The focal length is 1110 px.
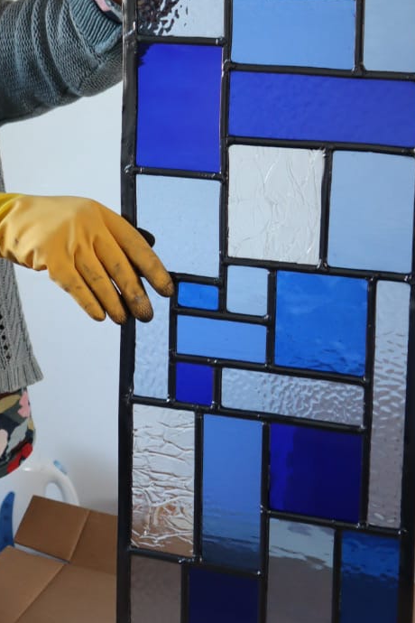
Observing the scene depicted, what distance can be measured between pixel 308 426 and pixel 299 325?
0.09 meters

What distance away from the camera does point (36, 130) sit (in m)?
2.27

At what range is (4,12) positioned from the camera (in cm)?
124

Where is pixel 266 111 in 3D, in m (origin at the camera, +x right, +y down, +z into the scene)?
(0.05, -0.17, 0.93)

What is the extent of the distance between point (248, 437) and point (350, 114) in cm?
30

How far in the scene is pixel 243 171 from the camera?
0.95 metres

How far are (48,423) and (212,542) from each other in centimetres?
143

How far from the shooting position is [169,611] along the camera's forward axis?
1.08 metres

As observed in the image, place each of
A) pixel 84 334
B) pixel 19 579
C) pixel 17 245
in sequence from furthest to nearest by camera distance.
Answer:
pixel 84 334 > pixel 19 579 > pixel 17 245

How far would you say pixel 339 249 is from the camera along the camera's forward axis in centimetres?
94

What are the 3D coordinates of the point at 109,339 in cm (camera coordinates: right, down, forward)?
(-21, 6, 234)

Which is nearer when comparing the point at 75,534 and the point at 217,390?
the point at 217,390

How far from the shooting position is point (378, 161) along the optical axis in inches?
35.9

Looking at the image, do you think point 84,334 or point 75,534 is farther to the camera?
point 84,334

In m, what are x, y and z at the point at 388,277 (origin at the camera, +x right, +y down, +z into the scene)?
(0.15, -0.03, 0.94)

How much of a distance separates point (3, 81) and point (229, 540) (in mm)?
575

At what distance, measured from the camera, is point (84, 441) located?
95.3 inches

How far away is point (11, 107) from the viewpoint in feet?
4.28

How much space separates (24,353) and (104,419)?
1.11m

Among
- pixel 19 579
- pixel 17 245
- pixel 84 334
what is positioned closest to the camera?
pixel 17 245

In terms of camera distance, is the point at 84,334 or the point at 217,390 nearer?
the point at 217,390

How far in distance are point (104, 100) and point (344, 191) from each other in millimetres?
1361

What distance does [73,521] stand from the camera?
1288mm
